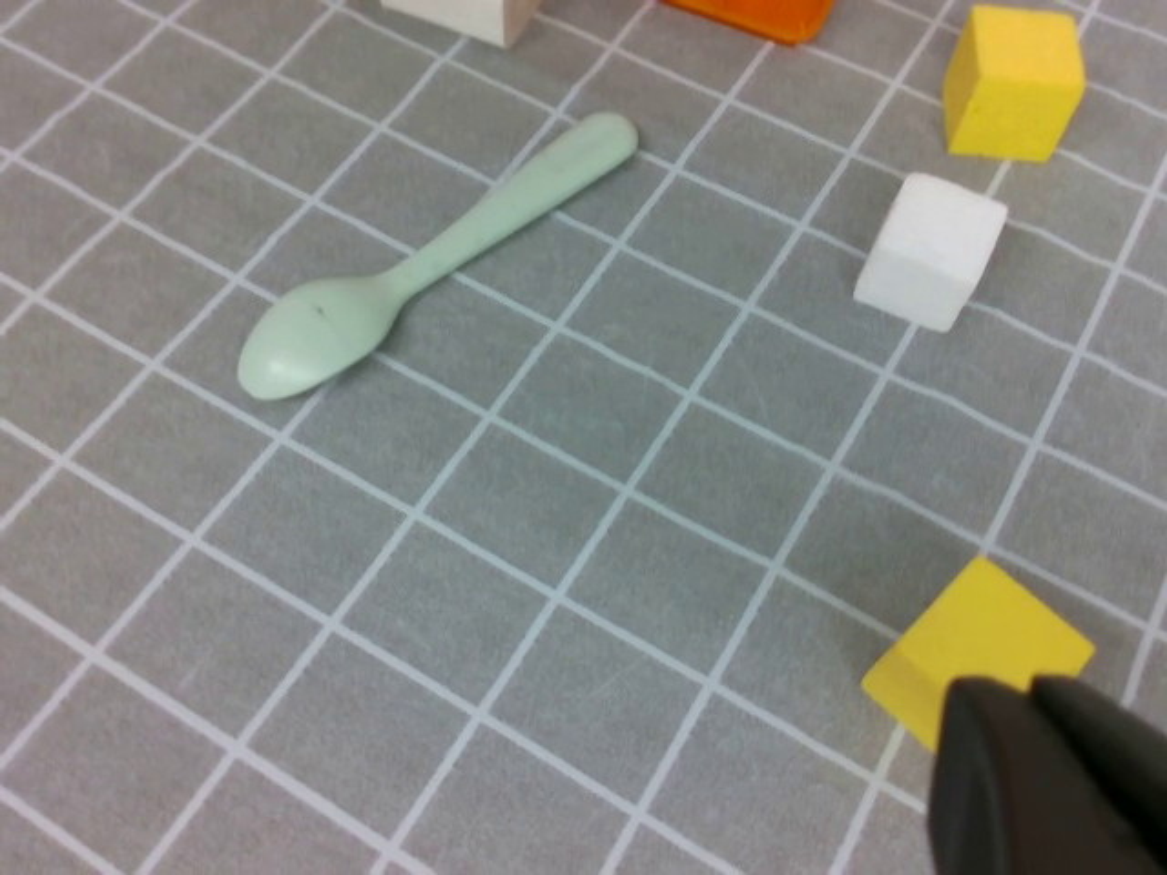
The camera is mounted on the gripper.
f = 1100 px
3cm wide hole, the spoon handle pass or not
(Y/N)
Y
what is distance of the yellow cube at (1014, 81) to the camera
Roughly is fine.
36cm, roughly.
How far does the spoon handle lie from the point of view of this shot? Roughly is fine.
37cm, roughly.
